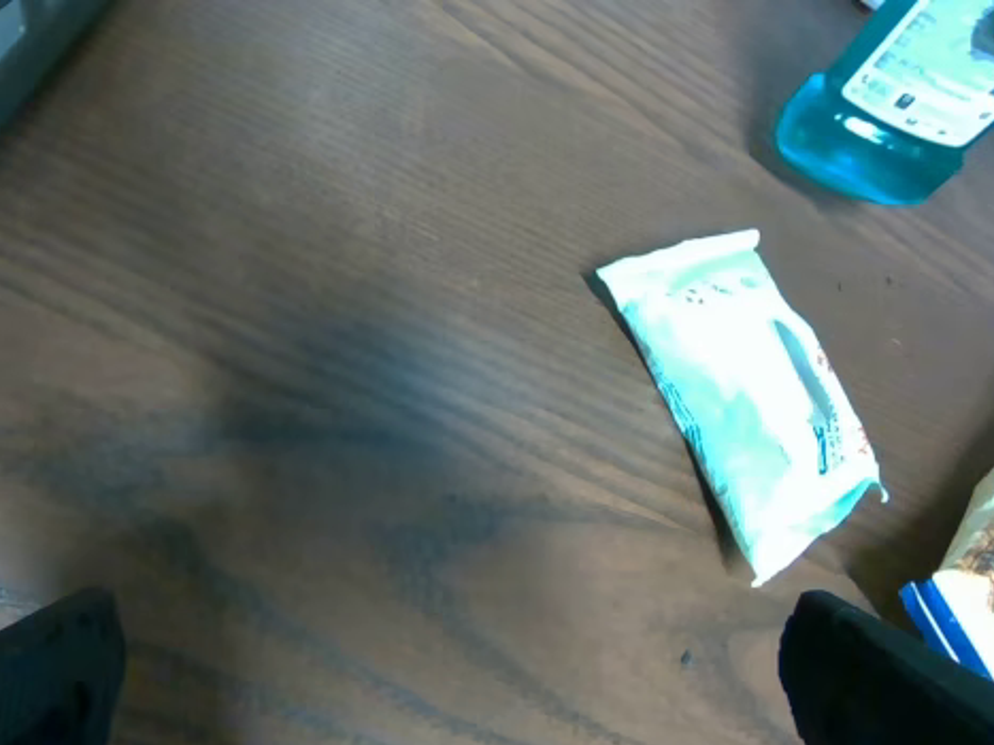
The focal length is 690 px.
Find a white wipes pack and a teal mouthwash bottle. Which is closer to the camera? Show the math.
White wipes pack: pixel (733, 354), depth: about 24.1 cm
Teal mouthwash bottle: pixel (884, 118), depth: about 29.2 cm
Comparison: 24.1 < 29.2
Answer: white wipes pack
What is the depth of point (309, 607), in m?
0.189
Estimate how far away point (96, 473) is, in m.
0.179
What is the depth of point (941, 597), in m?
0.228
